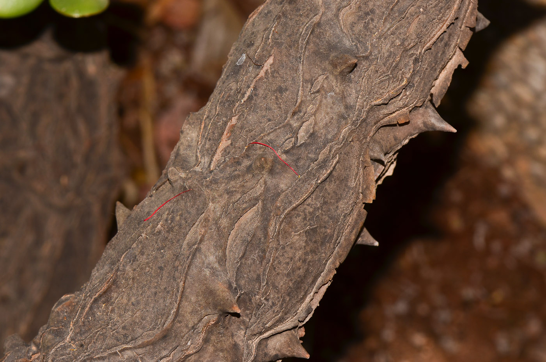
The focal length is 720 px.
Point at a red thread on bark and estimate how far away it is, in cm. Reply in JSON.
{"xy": [275, 154], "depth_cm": 14.1}
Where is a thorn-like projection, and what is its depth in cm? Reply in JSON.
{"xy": [429, 118], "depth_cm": 15.0}
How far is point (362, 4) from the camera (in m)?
0.143
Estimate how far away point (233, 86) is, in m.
0.145
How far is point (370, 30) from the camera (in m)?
0.143
